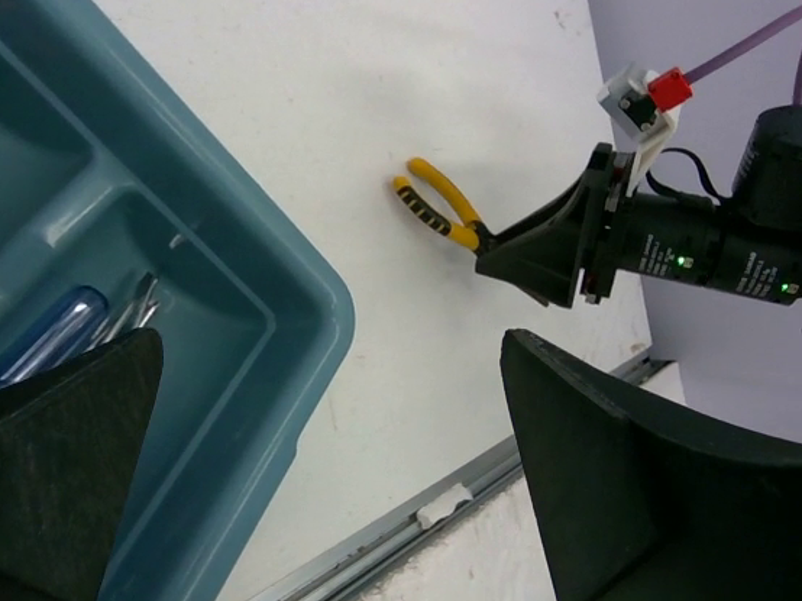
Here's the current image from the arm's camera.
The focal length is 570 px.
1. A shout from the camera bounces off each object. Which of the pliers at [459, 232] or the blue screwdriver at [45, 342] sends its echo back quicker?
the blue screwdriver
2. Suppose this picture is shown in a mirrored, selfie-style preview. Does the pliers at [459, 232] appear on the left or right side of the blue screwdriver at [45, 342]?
left
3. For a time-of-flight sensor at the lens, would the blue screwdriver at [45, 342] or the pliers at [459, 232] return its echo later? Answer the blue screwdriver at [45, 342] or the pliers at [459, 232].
the pliers
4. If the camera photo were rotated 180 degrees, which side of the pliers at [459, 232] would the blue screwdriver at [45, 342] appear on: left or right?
right
